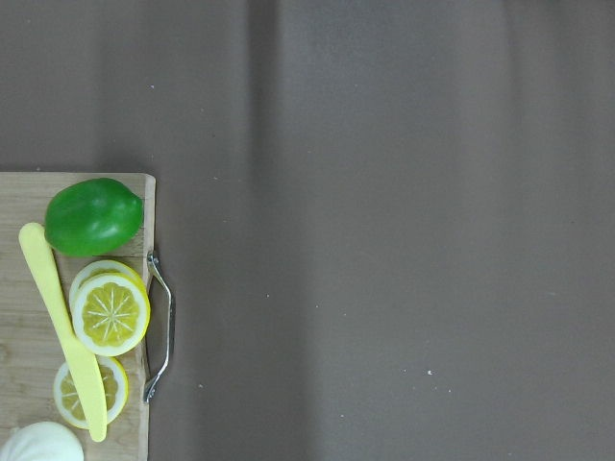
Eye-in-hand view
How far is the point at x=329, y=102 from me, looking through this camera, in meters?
Approximately 0.348 meters

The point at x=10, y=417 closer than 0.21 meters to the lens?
No

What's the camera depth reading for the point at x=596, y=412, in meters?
Approximately 0.327 meters

